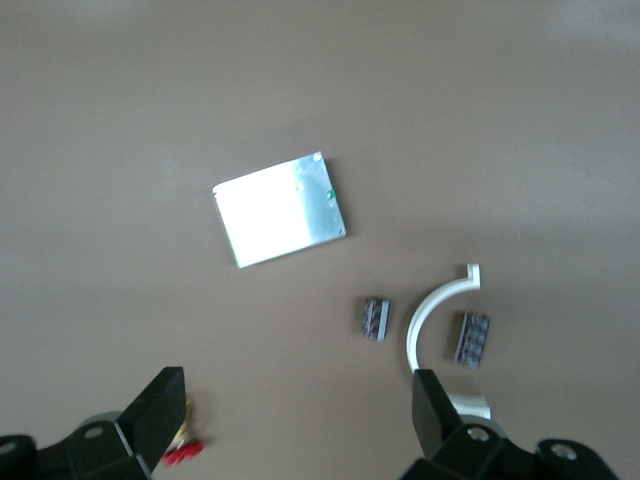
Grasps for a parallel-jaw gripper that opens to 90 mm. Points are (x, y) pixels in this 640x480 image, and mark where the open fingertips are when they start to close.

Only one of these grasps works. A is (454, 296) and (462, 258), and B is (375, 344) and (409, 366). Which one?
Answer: A

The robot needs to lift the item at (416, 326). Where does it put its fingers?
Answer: [[415, 296], [436, 310]]

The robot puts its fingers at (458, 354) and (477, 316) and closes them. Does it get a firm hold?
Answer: No

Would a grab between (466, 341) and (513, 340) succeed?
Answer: No

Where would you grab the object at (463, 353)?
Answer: [[439, 333], [496, 337]]

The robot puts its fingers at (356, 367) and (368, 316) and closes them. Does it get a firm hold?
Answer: No

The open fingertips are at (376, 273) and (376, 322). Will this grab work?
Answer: No

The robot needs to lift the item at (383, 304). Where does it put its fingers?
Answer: [[354, 313], [393, 318]]

